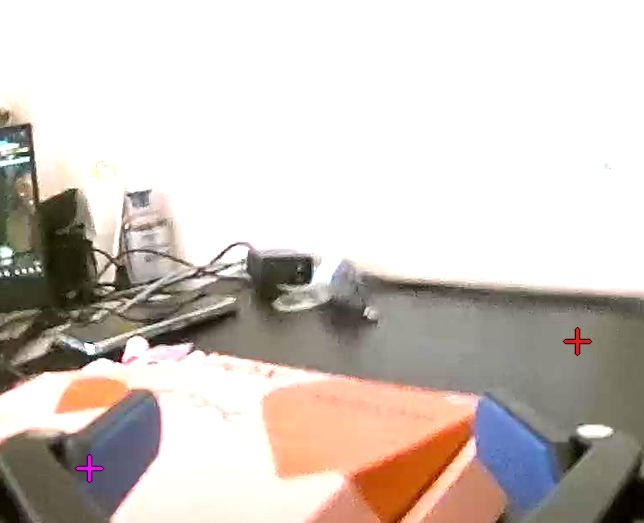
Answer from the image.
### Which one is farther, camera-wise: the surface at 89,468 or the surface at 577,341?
the surface at 577,341

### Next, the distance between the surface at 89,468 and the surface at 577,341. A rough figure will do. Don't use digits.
four hundred seventeen millimetres

